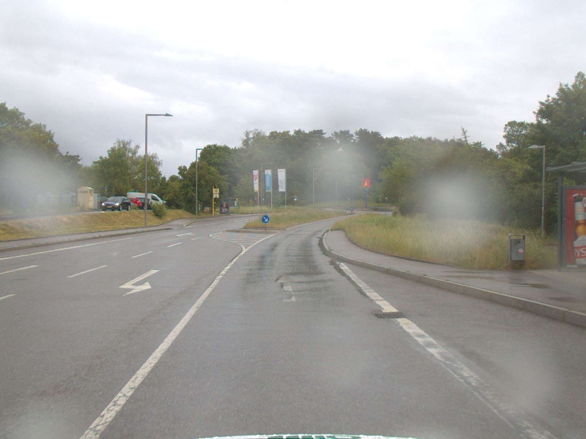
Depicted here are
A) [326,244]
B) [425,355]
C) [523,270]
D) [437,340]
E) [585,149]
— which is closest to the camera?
[425,355]

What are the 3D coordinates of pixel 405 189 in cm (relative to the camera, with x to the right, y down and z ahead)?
(1212, -309, 6420)

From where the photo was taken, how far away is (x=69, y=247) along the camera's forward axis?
22.8m

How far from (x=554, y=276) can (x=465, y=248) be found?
384 centimetres

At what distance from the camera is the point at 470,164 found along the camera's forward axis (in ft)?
169

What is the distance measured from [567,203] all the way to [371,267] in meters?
5.61

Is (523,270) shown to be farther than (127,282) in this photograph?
Yes

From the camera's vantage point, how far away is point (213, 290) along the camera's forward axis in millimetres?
11929

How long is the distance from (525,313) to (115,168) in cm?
6719

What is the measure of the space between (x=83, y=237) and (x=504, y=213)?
82.4ft

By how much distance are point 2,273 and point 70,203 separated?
42967 millimetres

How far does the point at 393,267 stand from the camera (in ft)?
52.2

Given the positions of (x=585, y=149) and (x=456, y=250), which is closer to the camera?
(x=456, y=250)

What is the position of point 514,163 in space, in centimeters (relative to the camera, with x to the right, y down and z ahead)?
(2198, -530, 5907)

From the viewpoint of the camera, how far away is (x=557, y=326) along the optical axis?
8.30 m

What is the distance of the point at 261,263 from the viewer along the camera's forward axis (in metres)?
43.0

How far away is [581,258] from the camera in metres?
14.3

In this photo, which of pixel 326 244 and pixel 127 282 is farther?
pixel 326 244

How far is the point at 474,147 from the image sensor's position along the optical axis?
5174cm

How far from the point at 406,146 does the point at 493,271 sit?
38720 mm

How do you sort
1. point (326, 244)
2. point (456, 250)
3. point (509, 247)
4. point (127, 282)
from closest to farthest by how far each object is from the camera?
point (127, 282) < point (509, 247) < point (456, 250) < point (326, 244)

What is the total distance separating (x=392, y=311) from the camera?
994 cm

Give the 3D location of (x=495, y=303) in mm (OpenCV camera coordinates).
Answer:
(3524, 1391, 10346)
